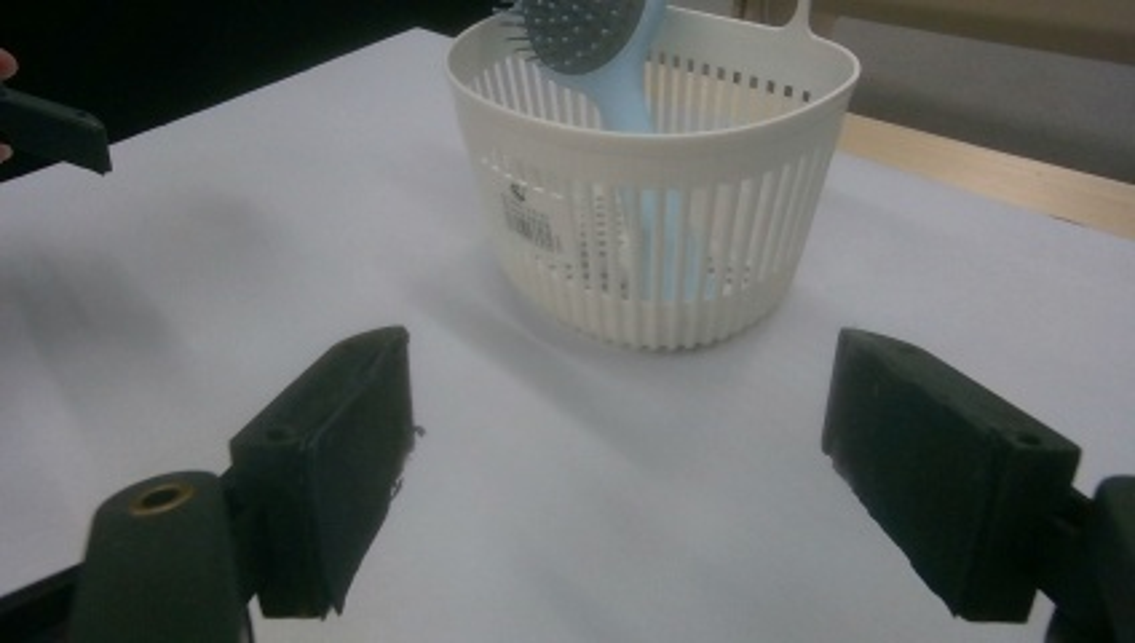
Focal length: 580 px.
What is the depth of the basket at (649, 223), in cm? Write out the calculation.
Actual span ≈ 12.8 cm
Edges: (481, 188), (826, 169)
Span in pixels = sqrt((826 - 481)^2 + (188 - 169)^2) = 346 px
Distance = focal length * actual span / span in pixels = 580 * 12.8 / 346 = 21.5 cm
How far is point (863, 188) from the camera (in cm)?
32.3
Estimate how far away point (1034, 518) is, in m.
0.065
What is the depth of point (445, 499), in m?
0.206
